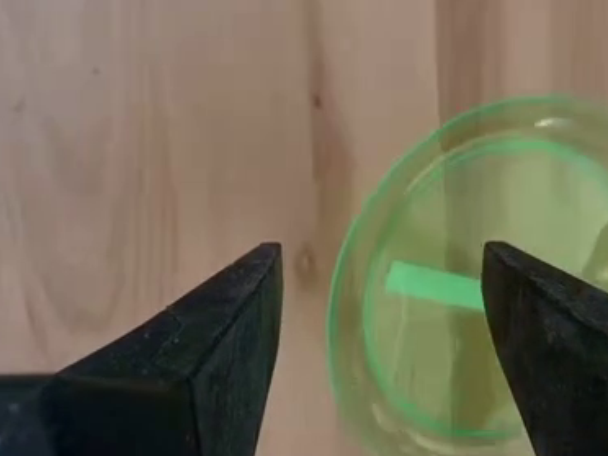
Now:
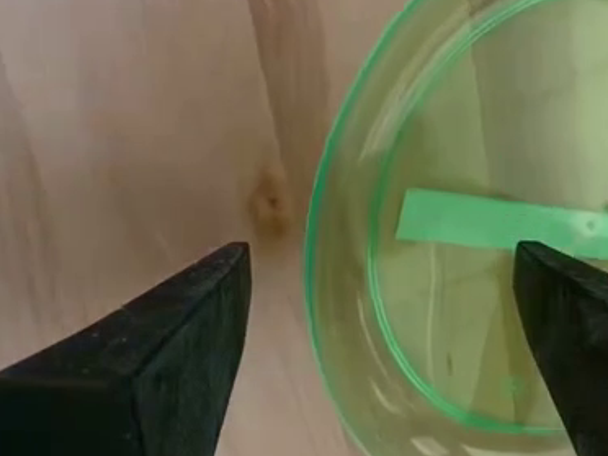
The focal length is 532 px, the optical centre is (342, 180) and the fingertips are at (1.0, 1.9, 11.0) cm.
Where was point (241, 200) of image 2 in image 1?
[291, 258]
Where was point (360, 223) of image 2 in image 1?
[362, 277]
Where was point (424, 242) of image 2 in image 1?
[400, 295]
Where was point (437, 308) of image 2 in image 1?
[404, 337]
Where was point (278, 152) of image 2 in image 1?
[318, 231]
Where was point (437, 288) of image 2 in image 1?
[405, 324]
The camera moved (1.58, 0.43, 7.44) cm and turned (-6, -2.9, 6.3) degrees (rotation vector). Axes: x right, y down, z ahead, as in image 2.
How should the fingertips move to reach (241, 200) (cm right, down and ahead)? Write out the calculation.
Match in image 1: (291, 258)
Lens distortion: small
Corrected for the turn = (291, 258) rotated by (6, 2.9, -6.3) degrees = (324, 205)
Shift in x = 324 − 241 = 83 px
Pixels from centre = 324 − 342 = -18 px
Depth = (focal length × move right − pixels from centre × move ahead) / shift = (532 × 1.58 − (-18) × 7.44) / 83 = (840.56 − (-133.92)) / 83 = 974.48 / 83 = 11.7 cm
Right of the camera = (x − centre x) × depth / focal length = (241 − 342) × 11.7 / 532 = -2.2 cm
Down from the camera = (y − centre y) × depth / focal length = (200 − 180) × 11.7 / 532 = 0.4 cm
From the fingertips = (right, down, depth) − fingertips = (-2.2, 0.4, 11.7) − (1.0, 1.9, 11.0) = (-3.2, -1.5, 0.7) cm
Would the fingertips close on that exact spot? maybe
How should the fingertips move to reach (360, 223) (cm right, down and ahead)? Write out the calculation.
Match in image 1: (362, 277)
Lens distortion: small
Corrected for the turn = (362, 277) rotated by (6, 2.9, -6.3) degrees = (396, 216)
Shift in x = 396 − 360 = 36 px
Pixels from centre = 396 − 342 = 54 px
Depth = (focal length × move right − pixels from centre × move ahead) / shift = (532 × 1.58 − 54 × 7.44) / 36 = (840.56 − 401.76) / 36 = 438.8 / 36 = 12.2 cm
Right of the camera = (x − centre x) × depth / focal length = (360 − 342) × 12.2 / 532 = 0.4 cm
Down from the camera = (y − centre y) × depth / focal length = (223 − 180) × 12.2 / 532 = 1.0 cm
From the fingertips = (right, down, depth) − fingertips = (0.4, 1.0, 12.2) − (1.0, 1.9, 11.0) = (-0.6, -0.9, 1.2) cm
Would the fingertips close on that exact spot? maybe
